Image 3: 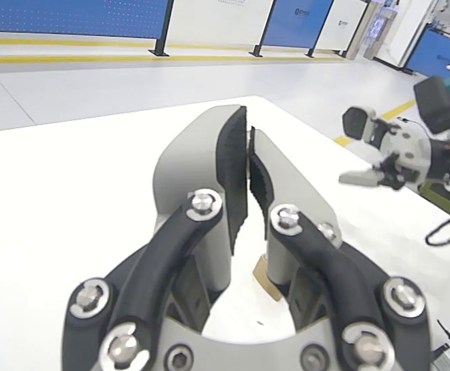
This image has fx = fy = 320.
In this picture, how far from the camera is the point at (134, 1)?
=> 2.24 meters
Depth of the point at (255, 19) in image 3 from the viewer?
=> 3.31 meters
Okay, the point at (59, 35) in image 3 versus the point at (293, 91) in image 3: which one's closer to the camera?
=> the point at (59, 35) in image 3
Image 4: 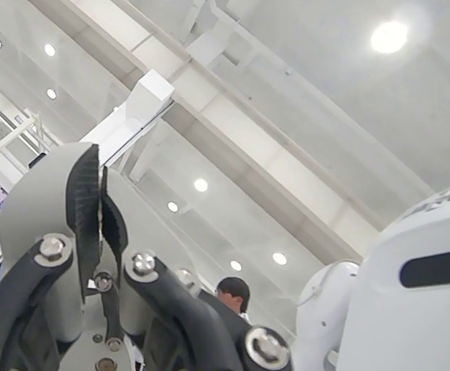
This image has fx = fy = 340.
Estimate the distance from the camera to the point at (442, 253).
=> 0.29 meters
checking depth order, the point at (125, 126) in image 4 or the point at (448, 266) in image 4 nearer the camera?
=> the point at (448, 266) in image 4
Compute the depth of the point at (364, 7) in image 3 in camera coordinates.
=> 4.53 meters
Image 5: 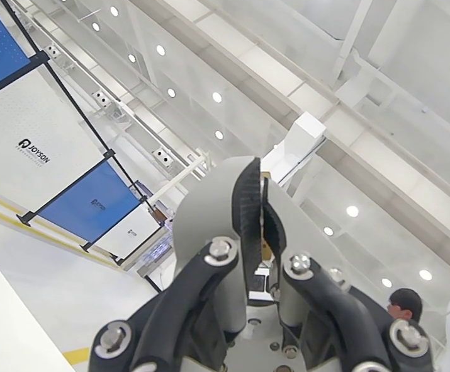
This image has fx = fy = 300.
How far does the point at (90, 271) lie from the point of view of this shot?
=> 3.85 meters
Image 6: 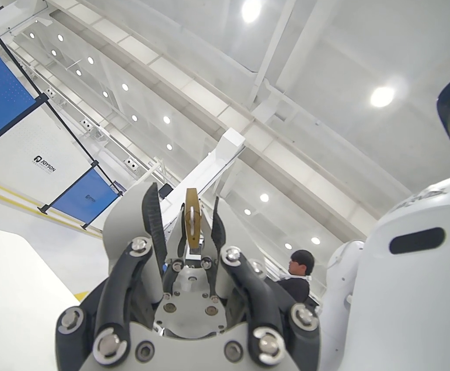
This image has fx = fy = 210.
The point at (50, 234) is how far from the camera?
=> 2.33 meters
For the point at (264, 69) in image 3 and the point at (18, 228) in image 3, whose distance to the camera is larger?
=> the point at (264, 69) in image 3
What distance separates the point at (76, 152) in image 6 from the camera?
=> 2.73 meters
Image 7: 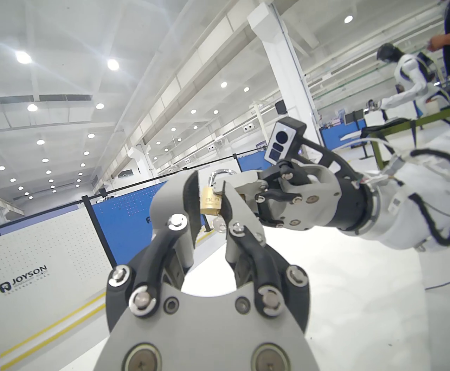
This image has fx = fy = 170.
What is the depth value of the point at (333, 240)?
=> 0.50 meters
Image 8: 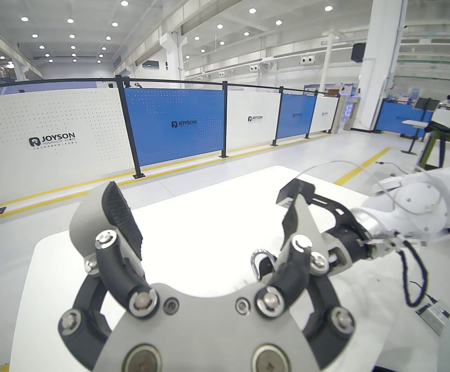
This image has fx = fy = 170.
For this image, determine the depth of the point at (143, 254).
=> 0.38 meters
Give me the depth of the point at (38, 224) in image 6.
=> 2.26 meters
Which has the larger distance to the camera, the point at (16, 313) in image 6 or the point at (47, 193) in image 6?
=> the point at (47, 193) in image 6
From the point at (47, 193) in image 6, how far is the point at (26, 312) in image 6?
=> 3.26 meters
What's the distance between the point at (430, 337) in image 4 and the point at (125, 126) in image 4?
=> 4.41 meters
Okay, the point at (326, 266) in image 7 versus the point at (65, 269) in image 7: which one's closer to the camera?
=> the point at (326, 266) in image 7
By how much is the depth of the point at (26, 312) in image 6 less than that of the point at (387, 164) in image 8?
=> 2.40 meters
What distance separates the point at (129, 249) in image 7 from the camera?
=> 2.02 meters
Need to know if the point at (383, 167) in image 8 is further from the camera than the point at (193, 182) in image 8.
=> yes
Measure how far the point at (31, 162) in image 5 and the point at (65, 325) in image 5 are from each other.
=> 1.49 meters
